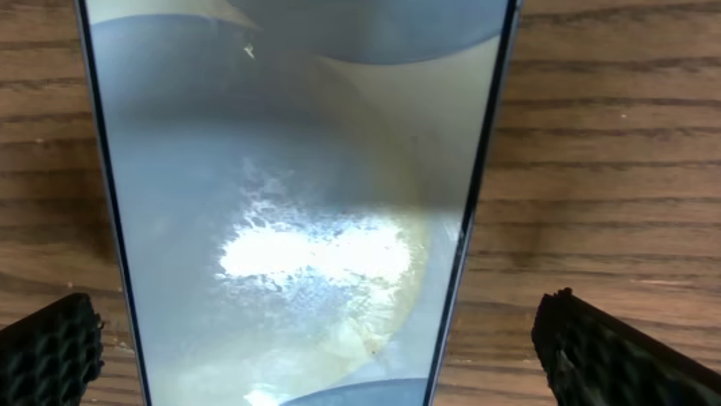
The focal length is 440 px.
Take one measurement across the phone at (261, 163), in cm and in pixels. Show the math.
Physical span ≈ 7.6 cm
Endpoints: (103, 163), (483, 163)
Span in pixels = 483 − 103 = 380 px
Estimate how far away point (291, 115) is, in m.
0.082
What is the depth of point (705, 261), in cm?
10.5
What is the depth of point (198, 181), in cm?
8.8
